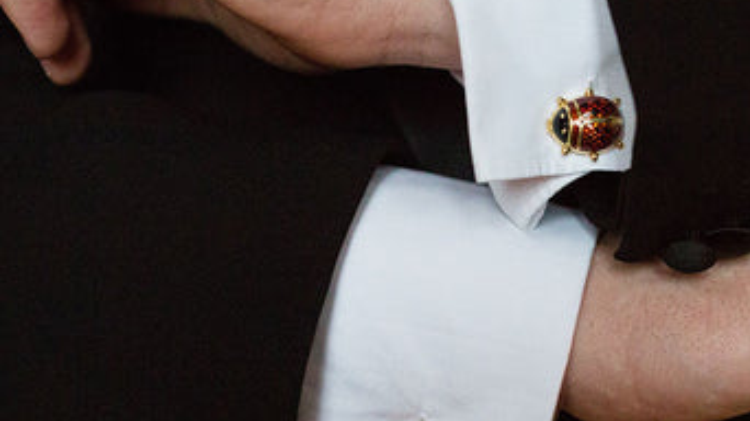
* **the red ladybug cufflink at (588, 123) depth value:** 39.2 centimetres
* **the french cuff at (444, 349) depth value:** 41.3 centimetres
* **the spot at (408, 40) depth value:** 40.5 centimetres
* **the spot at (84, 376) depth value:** 40.6 centimetres
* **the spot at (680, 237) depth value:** 39.2 centimetres
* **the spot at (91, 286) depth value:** 40.4 centimetres
